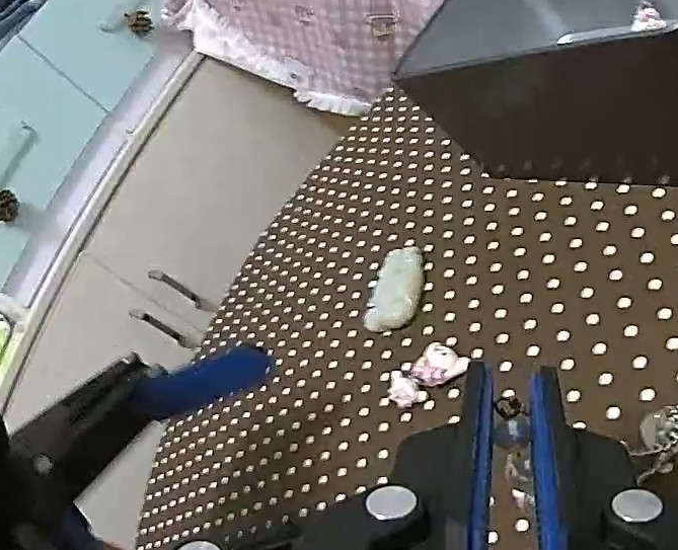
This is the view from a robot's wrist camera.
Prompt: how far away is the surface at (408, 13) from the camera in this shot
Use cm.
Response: 84.9 cm

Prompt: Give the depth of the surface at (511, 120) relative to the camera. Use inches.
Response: 8.6 in

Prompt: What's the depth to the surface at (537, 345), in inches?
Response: 8.1 in

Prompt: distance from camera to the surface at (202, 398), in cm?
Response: 24.4 cm

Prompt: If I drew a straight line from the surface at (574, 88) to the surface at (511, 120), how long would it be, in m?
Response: 0.042 m

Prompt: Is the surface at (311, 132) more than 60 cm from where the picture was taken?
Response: yes

